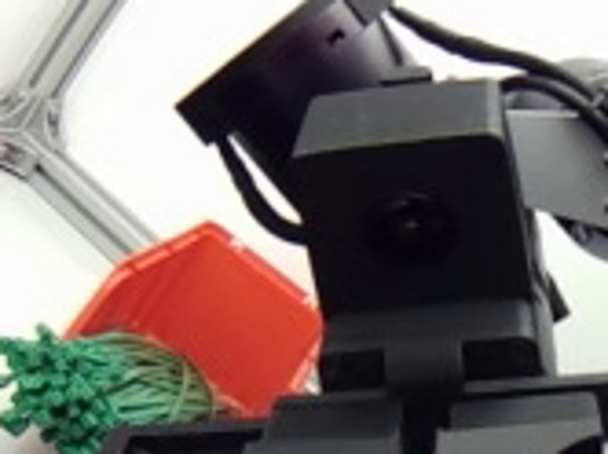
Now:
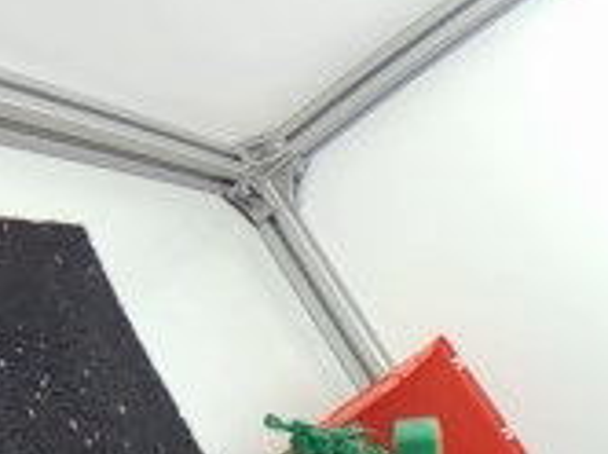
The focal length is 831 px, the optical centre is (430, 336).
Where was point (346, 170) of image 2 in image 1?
[91, 94]
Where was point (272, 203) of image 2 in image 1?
[33, 151]
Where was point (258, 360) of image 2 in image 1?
[37, 303]
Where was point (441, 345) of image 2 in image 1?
[210, 231]
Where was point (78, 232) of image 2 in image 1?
out of view
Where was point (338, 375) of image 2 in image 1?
hidden
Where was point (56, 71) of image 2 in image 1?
out of view
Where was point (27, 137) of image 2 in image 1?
out of view
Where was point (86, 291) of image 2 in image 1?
out of view
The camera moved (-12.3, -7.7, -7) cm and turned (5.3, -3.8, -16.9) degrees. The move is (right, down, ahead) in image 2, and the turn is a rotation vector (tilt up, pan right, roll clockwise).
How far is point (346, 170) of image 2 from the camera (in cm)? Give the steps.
Same point in image 1: (91, 94)
Lens distortion: too large to triangulate
Depth ≈ 91.0 cm
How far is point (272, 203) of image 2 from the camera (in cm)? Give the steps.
Same point in image 1: (33, 151)
Lens distortion: too large to triangulate
Depth ≈ 88.6 cm
